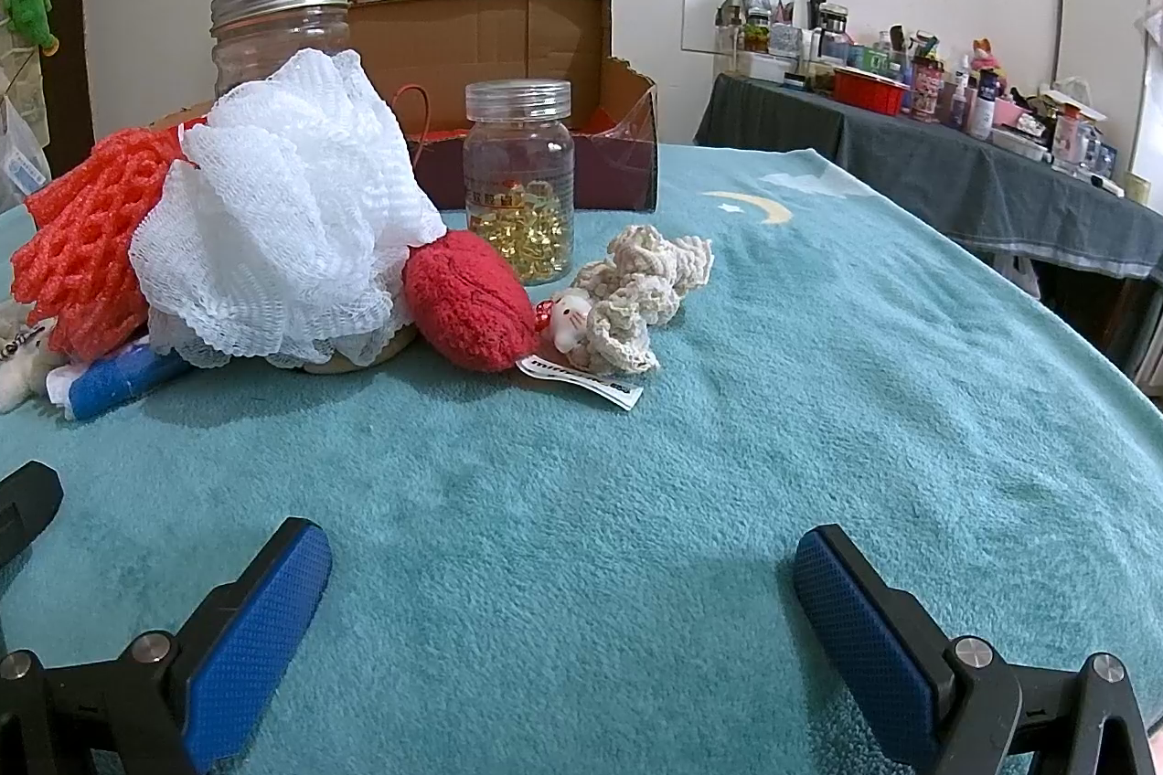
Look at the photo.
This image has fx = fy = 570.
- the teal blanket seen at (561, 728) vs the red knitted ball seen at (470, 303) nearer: the teal blanket
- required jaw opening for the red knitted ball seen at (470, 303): 30 mm
